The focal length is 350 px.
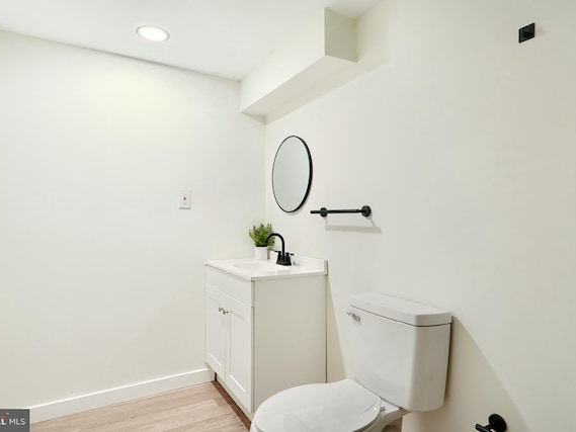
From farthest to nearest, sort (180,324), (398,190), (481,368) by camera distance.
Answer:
1. (180,324)
2. (398,190)
3. (481,368)

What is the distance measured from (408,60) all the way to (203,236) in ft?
5.56

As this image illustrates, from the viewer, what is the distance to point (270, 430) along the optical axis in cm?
116

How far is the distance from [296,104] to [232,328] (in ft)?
4.86

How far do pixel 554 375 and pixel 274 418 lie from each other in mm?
891

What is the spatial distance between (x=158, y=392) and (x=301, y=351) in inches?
42.2

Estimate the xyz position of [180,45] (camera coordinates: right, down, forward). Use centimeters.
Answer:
(-65, -103, 209)

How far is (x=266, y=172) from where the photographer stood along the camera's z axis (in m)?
2.73

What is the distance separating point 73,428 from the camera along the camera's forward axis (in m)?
1.92

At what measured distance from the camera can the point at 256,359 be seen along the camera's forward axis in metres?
1.82

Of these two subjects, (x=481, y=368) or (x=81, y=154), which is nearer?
(x=481, y=368)

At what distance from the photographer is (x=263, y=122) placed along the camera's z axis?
2.75 meters

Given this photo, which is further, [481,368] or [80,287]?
[80,287]

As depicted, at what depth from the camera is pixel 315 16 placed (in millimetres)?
1806

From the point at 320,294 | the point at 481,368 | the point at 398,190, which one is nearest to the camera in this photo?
the point at 481,368

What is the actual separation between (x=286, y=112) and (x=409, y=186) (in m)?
1.22

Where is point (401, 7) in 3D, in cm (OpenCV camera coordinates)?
(52, -95, 160)

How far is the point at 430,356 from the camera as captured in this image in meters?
1.31

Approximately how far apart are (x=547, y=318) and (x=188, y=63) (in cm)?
235

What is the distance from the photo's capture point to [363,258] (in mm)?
1787

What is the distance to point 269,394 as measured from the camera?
1853 mm

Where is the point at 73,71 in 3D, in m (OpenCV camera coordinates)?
(-1.30, -0.87, 2.09)
